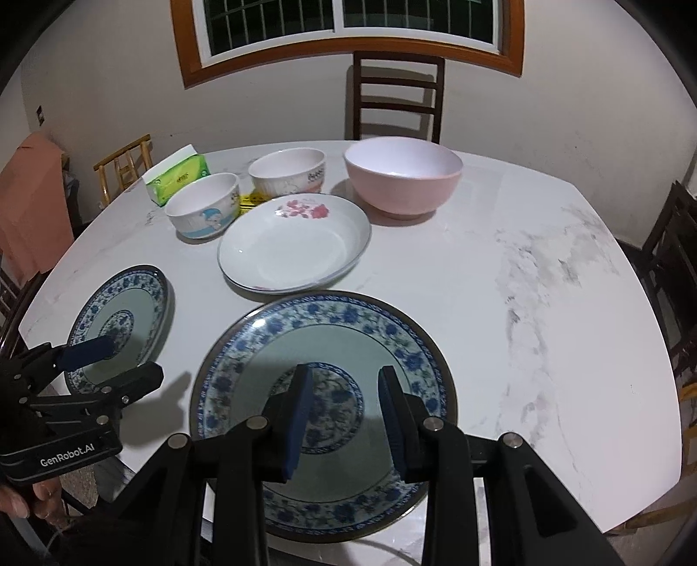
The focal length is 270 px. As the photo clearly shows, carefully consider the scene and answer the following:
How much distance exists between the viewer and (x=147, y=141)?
3.358 ft

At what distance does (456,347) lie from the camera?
217 millimetres

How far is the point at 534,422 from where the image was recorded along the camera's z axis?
0.165 m

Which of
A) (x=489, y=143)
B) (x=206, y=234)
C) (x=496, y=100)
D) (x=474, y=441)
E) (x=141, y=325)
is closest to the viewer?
(x=474, y=441)

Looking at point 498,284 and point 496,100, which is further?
point 496,100

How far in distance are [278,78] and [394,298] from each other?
3.829 ft

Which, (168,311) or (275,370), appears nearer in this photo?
(275,370)

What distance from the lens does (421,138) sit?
3.239 feet

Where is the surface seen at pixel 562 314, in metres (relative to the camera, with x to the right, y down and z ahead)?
(0.245, 0.015, 0.227)

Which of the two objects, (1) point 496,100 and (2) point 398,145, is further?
(1) point 496,100

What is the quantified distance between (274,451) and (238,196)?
0.342 m

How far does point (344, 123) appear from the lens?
989 mm

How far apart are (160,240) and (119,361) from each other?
224 millimetres

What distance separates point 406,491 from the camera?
0.135 meters

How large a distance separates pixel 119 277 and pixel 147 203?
0.312 meters

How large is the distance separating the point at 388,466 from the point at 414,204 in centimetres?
25.8

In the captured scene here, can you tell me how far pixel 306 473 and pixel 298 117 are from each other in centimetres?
126.3

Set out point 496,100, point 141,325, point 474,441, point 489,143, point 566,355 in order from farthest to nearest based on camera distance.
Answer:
point 489,143 > point 496,100 > point 141,325 > point 566,355 > point 474,441

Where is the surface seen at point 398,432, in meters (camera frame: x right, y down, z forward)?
(0.017, 0.042, 0.078)

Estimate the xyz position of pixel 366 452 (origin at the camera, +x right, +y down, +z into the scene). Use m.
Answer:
(0.015, 0.104, 0.164)

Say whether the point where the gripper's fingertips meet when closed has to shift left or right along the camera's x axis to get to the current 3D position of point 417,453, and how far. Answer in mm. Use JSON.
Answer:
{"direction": "right", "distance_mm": 20}

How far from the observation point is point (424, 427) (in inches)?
2.93

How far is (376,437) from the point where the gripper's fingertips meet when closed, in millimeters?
75

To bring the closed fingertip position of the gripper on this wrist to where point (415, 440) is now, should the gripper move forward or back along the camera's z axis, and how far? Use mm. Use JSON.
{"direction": "back", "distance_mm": 59}

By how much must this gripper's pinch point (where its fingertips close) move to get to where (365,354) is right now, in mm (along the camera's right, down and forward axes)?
(16, 6, 82)

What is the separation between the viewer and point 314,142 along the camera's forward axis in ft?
1.855

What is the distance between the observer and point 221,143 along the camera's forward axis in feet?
3.562
